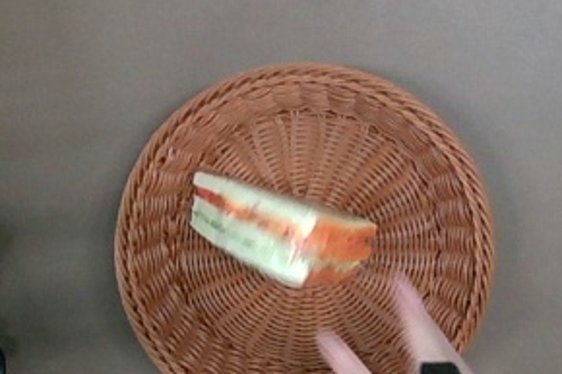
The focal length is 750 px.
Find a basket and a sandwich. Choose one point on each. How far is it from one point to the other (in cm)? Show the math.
Basket: at (196, 332), depth ≈ 61.6 cm
Sandwich: at (278, 229), depth ≈ 54.6 cm
Offset across the image ≈ 11.6 cm
Depth offset = 61.6 - 54.6 = 7.0 cm
Total distance = √(offset across the image² + depth offset²) = √(11.6² + 7.0²) = 13.5 cm
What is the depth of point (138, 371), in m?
0.649
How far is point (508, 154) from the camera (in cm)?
61.9
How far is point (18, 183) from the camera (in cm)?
63.7
